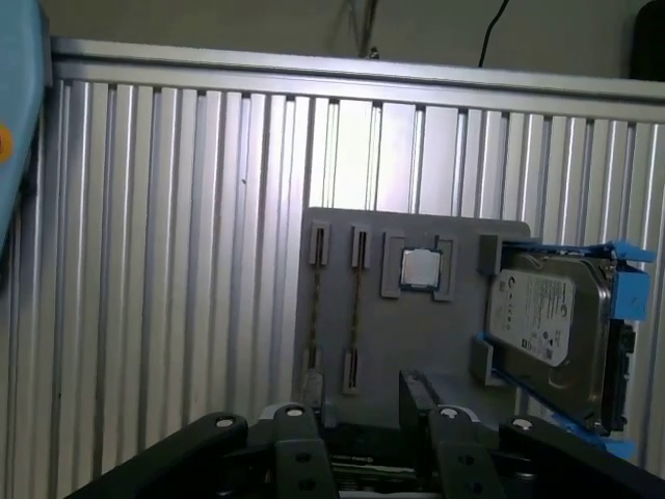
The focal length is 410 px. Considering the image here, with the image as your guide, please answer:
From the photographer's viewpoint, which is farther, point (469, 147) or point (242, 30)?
point (242, 30)

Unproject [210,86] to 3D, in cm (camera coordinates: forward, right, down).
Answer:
(36.4, -11.0, -14.9)

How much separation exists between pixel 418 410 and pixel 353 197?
10.67 inches

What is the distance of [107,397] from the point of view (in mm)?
375

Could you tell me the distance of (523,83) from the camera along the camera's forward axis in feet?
1.212

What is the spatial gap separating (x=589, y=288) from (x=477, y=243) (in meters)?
0.135

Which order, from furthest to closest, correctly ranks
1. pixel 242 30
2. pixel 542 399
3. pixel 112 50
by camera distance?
pixel 242 30 > pixel 112 50 > pixel 542 399

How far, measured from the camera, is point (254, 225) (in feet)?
1.216

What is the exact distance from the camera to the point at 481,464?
8.6cm

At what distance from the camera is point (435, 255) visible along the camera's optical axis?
35.8 cm

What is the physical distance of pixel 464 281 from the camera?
1.211ft

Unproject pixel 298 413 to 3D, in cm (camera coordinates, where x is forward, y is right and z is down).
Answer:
(11.2, -0.9, 4.3)

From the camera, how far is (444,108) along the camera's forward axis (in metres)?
0.370

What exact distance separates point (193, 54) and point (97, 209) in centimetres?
16.3

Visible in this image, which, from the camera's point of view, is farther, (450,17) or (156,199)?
(450,17)

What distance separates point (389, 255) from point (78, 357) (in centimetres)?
30.0

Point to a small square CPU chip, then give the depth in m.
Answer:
[421, 268], 0.358 m

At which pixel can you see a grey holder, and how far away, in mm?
(416, 234), 365 mm

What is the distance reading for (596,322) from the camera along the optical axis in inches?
9.07
